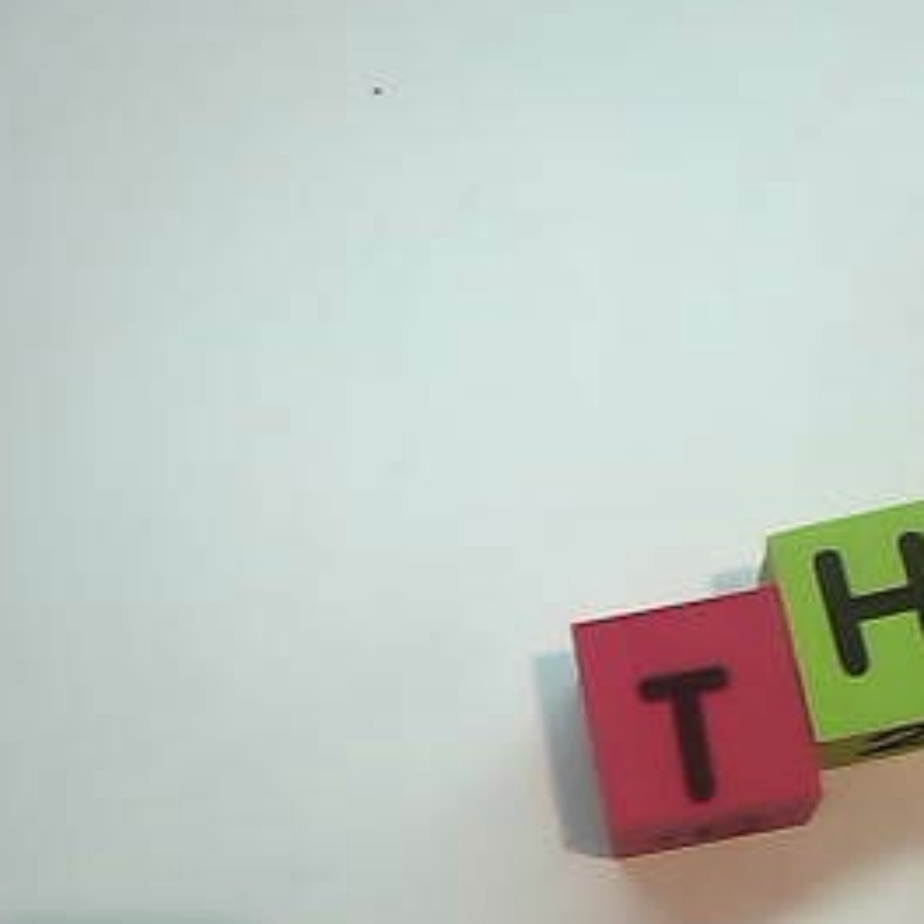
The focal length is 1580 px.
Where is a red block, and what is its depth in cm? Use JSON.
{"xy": [698, 715], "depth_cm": 36.5}
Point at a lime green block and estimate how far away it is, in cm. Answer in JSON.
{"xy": [890, 593], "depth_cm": 36.9}
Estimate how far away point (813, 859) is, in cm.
40.3
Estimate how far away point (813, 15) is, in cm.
46.6
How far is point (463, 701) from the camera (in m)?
0.421
